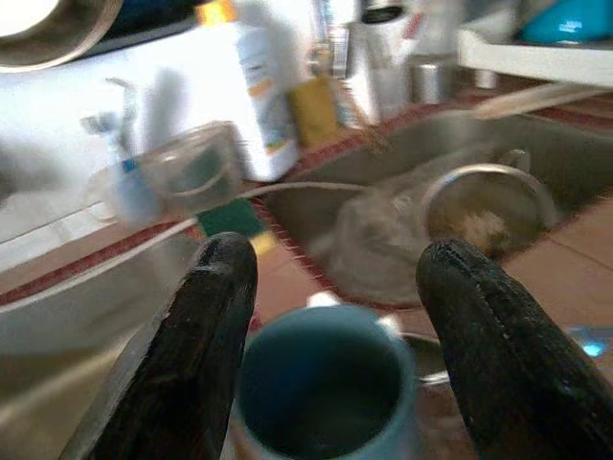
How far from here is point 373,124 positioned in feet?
2.040

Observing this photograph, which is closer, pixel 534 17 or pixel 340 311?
pixel 340 311

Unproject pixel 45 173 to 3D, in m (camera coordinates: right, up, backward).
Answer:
(-0.342, 0.069, -0.498)

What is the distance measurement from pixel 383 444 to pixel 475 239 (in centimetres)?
48.9

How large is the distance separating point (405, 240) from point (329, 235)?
109 mm

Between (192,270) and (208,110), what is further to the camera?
(208,110)

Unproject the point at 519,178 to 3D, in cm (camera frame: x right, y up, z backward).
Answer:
(29.1, 6.7, -53.2)

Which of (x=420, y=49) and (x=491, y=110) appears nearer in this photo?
(x=491, y=110)

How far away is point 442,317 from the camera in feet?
0.296

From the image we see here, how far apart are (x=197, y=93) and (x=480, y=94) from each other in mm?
450

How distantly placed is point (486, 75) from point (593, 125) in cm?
19.4

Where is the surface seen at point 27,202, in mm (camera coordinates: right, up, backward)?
(-370, 32, -504)

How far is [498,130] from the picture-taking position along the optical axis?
60.4 centimetres

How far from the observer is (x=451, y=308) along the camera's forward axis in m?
0.085

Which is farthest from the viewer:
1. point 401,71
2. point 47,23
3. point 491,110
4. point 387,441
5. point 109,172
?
point 401,71

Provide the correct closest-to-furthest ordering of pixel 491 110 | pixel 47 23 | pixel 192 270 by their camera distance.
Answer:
pixel 192 270, pixel 47 23, pixel 491 110

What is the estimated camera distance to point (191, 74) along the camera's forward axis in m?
0.527

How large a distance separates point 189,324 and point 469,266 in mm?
59

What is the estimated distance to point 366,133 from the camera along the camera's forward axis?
61.1 cm

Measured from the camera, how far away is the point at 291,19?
56.0cm

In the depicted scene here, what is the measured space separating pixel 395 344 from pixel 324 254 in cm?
35.3

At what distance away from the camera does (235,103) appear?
0.487 meters

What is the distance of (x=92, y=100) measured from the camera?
0.485 metres
